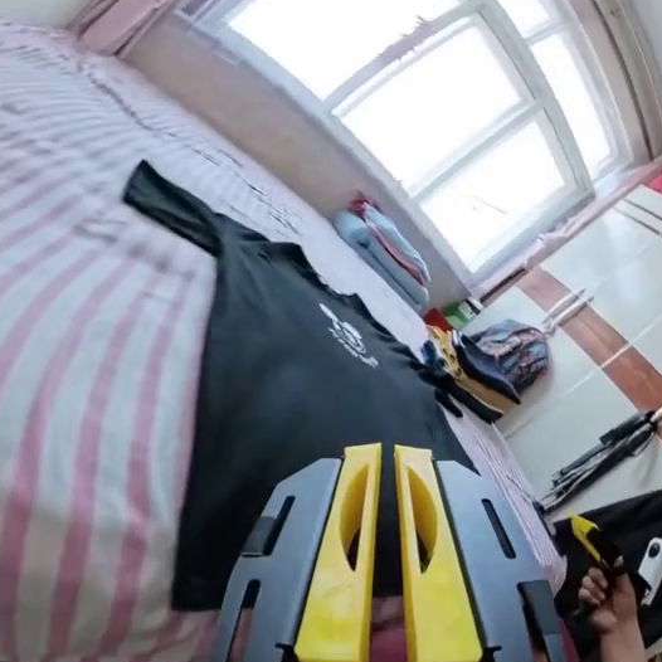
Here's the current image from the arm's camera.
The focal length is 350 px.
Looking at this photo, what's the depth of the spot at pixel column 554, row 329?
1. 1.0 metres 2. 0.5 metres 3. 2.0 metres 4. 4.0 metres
3. 2.0 metres
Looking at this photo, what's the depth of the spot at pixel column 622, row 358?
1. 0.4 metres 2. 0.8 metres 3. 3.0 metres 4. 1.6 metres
4. 1.6 metres
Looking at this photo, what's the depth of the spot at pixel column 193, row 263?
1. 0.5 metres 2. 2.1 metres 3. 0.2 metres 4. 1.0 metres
1. 0.5 metres
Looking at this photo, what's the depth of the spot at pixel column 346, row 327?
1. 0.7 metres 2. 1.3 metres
1. 0.7 metres
